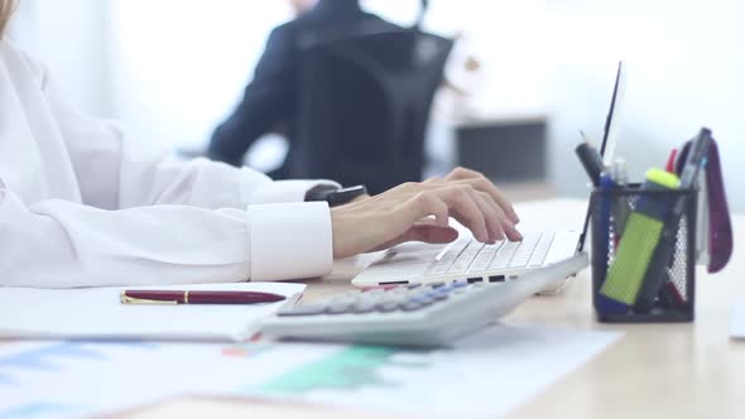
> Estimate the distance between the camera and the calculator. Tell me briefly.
1.20 m.
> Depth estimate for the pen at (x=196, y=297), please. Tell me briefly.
I'd estimate 1.38 m.
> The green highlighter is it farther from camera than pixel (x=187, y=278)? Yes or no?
No
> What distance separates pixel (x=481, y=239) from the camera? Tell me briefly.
1.55 m from the camera.
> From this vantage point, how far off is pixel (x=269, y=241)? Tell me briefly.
It's about 1.53 m away.
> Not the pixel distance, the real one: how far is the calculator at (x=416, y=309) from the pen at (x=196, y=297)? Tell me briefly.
0.24 m or so.
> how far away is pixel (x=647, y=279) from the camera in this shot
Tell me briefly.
1.29 m.
